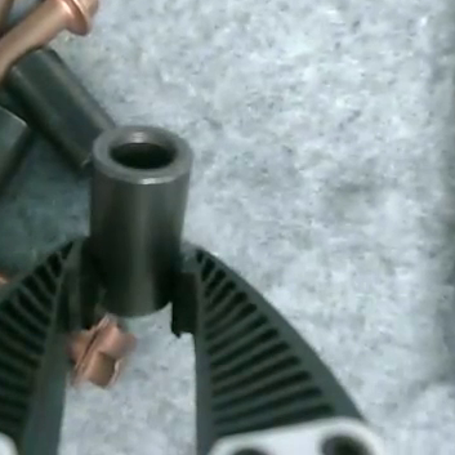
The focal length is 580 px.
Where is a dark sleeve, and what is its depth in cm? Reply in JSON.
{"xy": [139, 206], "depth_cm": 10.5}
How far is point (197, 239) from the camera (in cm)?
15.7
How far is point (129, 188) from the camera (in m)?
0.103
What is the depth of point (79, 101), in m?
0.153
